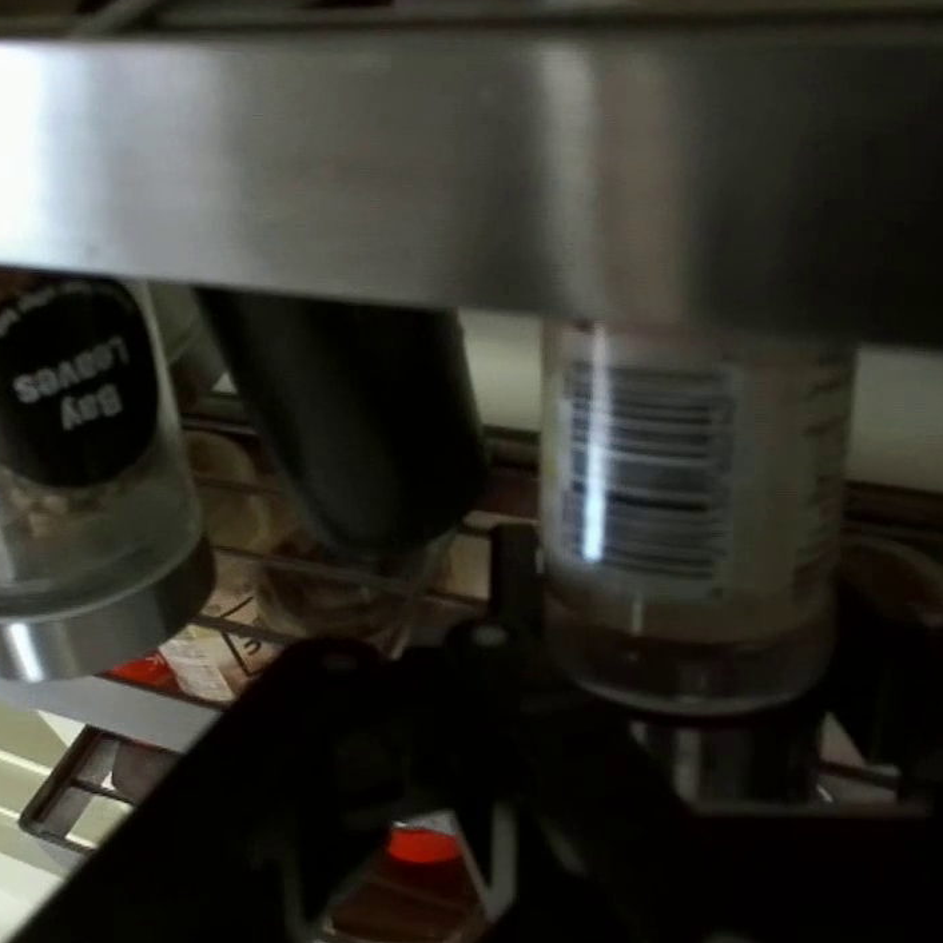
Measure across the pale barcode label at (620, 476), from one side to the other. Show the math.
Real span ≈ 2.2 cm
Edge pixels: (559, 474), (731, 482)
Apparent span = √((731 - 559)² + (482 - 474)²) = 172 px
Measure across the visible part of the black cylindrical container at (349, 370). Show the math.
Real span ≈ 3.6 cm
Edge pixels: (257, 428), (471, 387)
Apparent span = √((471 - 257)² + (428 - 387)²) = 218 px
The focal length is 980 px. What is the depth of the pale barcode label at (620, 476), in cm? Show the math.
Depth = focal length · real span / apparent span = 980 · 2.2 / 172 = 12.5 cm
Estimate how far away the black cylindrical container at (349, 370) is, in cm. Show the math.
Depth = focal length · real span / apparent span = 980 · 3.6 / 218 = 16.2 cm
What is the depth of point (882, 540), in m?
0.201
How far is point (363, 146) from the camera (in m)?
0.082
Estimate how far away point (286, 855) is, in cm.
9.6
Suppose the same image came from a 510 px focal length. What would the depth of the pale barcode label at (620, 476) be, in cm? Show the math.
Depth = focal length · real span / apparent span = 510 · 2.2 / 172 = 6.5 cm
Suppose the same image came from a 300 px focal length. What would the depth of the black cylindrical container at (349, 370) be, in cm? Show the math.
Depth = focal length · real span / apparent span = 300 · 3.6 / 218 = 5.0 cm
